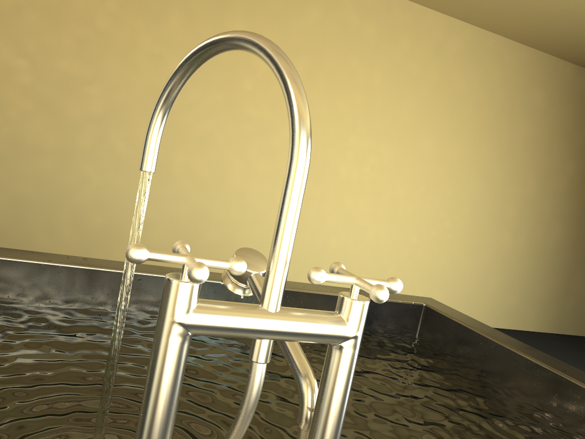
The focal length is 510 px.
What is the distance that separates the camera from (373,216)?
4.32 m

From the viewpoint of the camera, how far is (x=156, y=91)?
354cm

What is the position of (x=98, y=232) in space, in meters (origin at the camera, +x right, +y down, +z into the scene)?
(-1.35, 0.14, 3.54)

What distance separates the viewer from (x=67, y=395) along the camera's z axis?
847 mm

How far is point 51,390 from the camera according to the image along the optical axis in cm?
86

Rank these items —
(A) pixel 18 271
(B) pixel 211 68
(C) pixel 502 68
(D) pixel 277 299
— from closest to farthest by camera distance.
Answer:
(D) pixel 277 299 → (A) pixel 18 271 → (B) pixel 211 68 → (C) pixel 502 68

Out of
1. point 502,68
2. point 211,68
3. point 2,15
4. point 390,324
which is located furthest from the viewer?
point 502,68

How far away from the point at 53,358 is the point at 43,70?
2.83m

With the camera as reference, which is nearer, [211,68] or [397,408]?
[397,408]

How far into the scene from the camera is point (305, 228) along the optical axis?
4.10 meters

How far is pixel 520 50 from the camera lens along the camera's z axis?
4628mm

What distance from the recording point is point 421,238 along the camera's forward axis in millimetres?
4526

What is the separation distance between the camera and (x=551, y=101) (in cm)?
484

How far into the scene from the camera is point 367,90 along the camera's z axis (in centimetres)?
413

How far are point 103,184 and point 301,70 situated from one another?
5.54 feet

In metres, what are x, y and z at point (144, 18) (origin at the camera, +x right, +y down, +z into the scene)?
(-1.01, -1.31, 3.45)

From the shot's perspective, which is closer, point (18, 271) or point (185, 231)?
point (18, 271)

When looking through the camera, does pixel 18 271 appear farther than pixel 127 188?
No

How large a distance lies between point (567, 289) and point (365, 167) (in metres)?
2.76

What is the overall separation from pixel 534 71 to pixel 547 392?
13.9 feet

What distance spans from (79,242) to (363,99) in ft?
7.97

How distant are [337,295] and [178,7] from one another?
2.75 meters

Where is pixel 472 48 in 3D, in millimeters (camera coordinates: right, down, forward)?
(1579, -1427, 4438)
